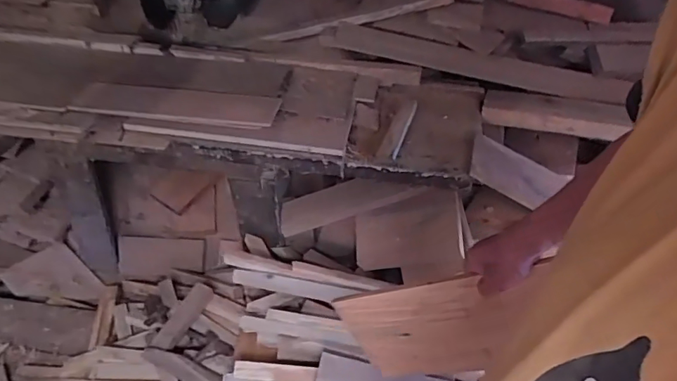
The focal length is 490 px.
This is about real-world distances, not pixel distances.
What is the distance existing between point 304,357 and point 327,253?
0.441m

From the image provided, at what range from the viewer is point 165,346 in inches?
56.26

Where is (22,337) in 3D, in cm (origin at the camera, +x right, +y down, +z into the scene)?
(-111.5, 52.1, 172.8)

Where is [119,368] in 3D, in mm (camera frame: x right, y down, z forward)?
(-673, 549, 1495)

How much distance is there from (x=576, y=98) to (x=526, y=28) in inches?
11.35

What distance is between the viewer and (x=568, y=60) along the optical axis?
1.743 m

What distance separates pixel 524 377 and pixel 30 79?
1.549m

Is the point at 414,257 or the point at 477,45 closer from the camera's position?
the point at 414,257

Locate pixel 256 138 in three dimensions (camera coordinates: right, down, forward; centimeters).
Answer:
(-22.2, -13.9, 132.3)

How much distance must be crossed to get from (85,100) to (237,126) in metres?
0.435

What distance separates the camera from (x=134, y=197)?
1.885 m

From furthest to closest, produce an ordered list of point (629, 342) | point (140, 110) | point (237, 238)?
1. point (237, 238)
2. point (140, 110)
3. point (629, 342)

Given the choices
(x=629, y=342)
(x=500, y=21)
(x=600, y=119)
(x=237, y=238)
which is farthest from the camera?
(x=237, y=238)

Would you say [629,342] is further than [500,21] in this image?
No

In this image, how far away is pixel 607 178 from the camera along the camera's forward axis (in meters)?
0.248

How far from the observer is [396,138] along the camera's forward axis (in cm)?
141.0

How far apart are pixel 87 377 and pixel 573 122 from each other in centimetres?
170.8

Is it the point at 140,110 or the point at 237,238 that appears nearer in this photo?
the point at 140,110

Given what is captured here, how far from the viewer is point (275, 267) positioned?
55.53 inches

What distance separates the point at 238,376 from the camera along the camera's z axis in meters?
1.272

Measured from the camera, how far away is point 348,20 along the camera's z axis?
1703mm

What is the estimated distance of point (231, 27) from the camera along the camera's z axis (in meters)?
1.901

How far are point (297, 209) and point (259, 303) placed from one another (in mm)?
299
